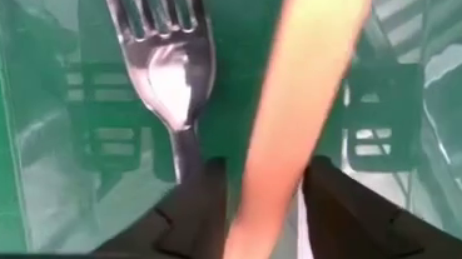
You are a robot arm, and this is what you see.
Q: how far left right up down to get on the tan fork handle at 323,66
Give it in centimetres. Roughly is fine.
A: 1 centimeter to the right, then 3 centimeters up.
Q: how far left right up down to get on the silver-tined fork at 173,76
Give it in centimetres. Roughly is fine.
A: 2 centimeters to the left, then 3 centimeters up.
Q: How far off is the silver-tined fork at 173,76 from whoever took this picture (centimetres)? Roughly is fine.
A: 9 centimeters.
